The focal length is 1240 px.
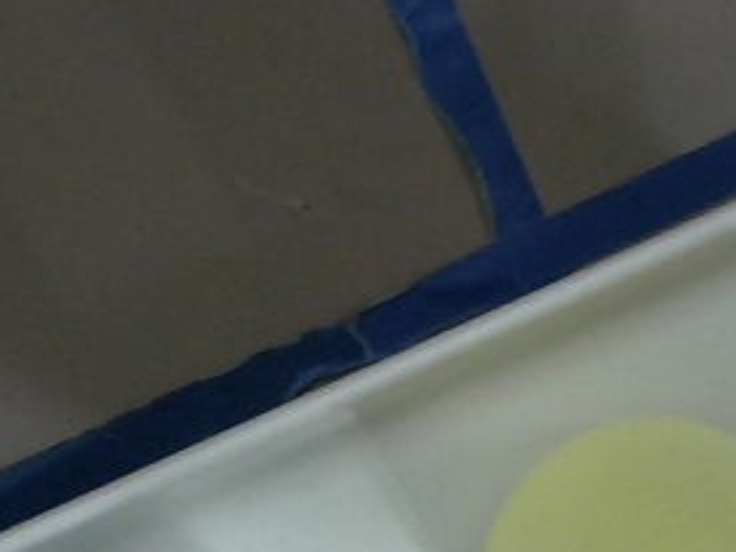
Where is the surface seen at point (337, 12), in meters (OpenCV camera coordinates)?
(-0.005, -0.041, 0.192)

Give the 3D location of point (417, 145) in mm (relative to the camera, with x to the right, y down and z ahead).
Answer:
(8, -21, 197)

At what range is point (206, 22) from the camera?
0.190 metres

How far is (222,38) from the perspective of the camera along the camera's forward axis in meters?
0.191

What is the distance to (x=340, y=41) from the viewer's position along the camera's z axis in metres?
0.193

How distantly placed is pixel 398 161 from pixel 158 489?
64 mm

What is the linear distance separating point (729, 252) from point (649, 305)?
16mm

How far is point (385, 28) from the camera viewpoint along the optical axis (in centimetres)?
19.3

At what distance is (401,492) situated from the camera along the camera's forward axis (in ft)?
0.671

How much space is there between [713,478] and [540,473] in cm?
3.5

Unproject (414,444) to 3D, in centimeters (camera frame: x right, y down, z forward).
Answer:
(0.8, 2.8, 20.3)

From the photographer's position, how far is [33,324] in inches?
7.76

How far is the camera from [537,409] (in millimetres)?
204

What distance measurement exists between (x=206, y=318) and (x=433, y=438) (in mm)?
42

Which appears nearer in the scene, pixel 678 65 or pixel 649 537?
pixel 649 537

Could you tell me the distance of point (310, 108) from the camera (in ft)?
0.637

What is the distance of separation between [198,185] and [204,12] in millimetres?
27

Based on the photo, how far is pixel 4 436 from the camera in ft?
0.657

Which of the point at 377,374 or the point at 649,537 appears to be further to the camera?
the point at 377,374

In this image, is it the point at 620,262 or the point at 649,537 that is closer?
the point at 649,537

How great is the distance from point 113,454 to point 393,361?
0.048m
